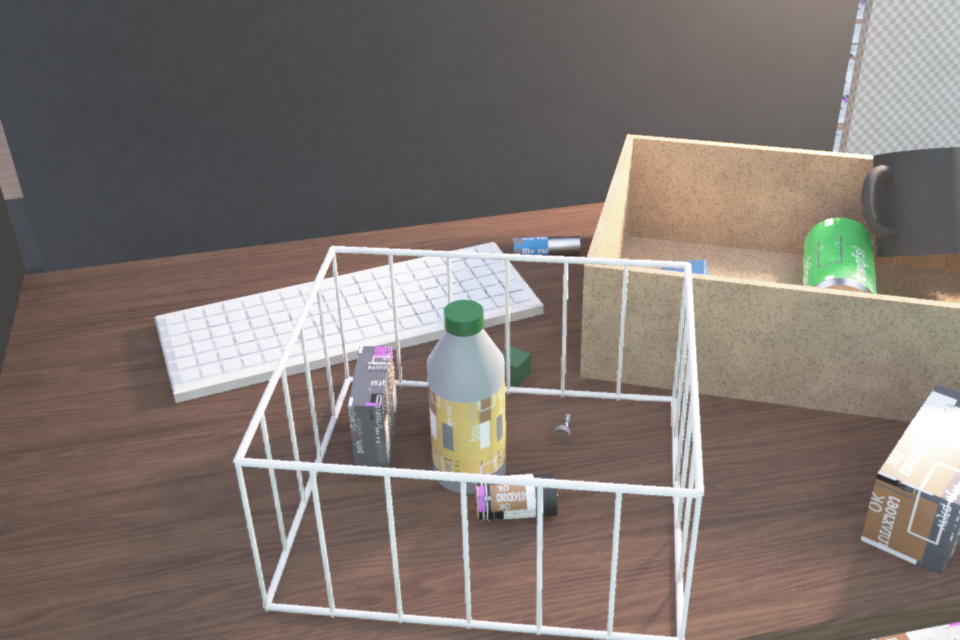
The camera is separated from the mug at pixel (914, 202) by 40.0 inches.
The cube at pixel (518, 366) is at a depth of 38.6 inches.
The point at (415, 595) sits 31.4 inches from the camera.
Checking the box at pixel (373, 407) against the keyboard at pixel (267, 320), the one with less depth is the box.
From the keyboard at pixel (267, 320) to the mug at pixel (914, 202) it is 24.3 inches.
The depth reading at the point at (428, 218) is 56.3 inches.
